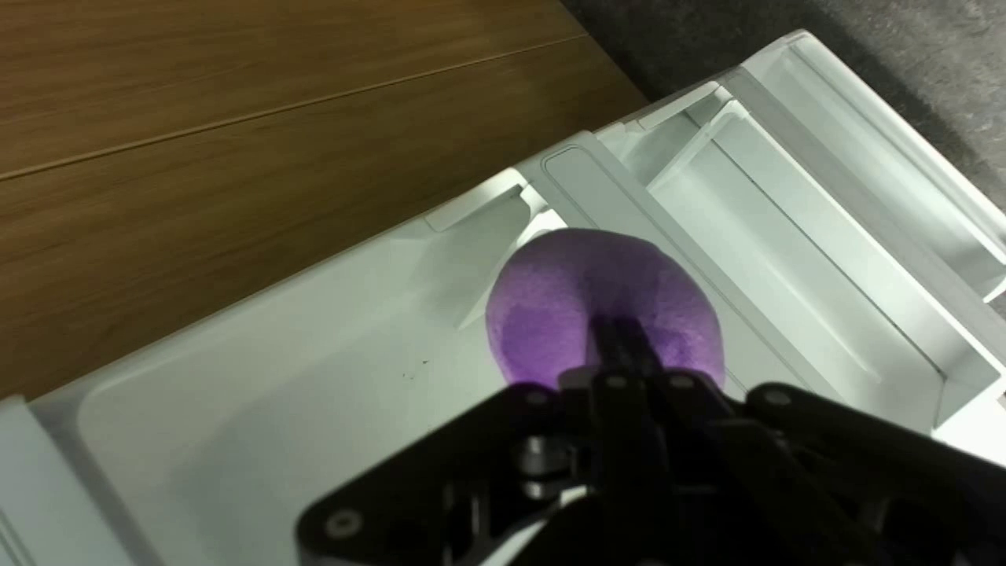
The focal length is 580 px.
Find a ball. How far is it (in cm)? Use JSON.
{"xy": [538, 331], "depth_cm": 17.2}
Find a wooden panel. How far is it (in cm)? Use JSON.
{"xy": [274, 156], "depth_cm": 66.5}
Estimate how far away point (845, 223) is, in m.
0.56
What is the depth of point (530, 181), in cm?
33.6
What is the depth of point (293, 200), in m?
0.65
